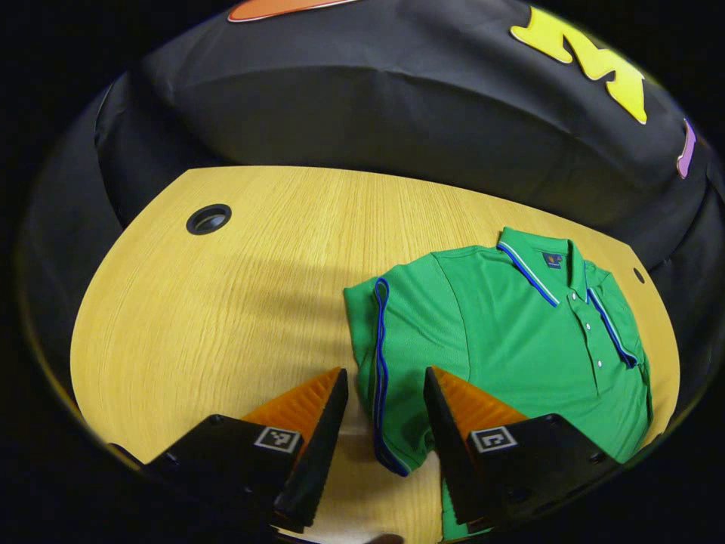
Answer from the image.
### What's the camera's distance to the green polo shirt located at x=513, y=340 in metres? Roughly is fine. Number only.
0.16

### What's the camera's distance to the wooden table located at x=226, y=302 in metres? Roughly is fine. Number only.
0.15

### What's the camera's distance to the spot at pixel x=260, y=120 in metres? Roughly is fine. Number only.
0.24

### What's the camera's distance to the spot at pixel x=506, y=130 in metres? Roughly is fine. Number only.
0.23

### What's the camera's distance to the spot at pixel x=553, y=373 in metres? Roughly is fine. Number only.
0.14

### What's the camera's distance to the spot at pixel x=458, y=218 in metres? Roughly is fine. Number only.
0.26

